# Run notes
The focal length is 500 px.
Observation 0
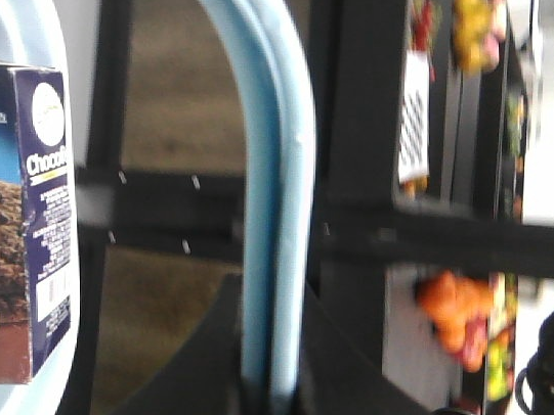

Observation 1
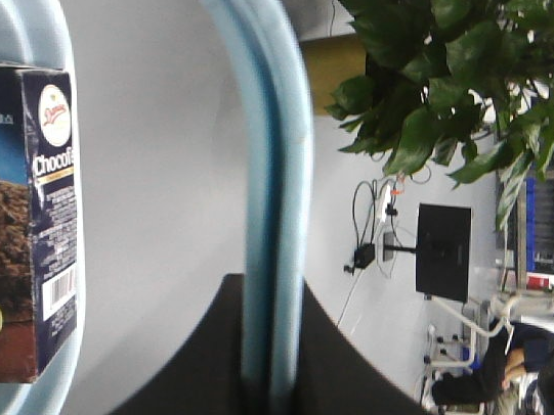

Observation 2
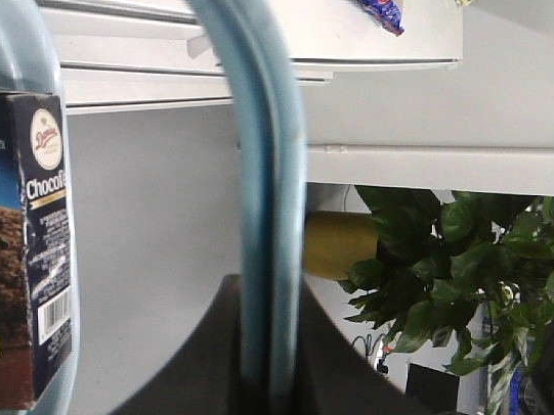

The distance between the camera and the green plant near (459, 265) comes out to 1483 mm.
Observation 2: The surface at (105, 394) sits 1211 mm from the camera.
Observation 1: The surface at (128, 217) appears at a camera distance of 1240 mm.
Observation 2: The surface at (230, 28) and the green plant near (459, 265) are 1512 mm apart.
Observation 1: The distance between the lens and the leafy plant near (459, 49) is 1227 mm.
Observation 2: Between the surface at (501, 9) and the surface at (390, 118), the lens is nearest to the surface at (501, 9).
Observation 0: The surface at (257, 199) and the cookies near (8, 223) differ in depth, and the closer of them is the surface at (257, 199).
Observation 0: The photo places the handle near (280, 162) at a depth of 80 mm.
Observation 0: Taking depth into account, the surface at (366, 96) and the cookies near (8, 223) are 678 mm apart.
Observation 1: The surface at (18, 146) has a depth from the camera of 178 mm.
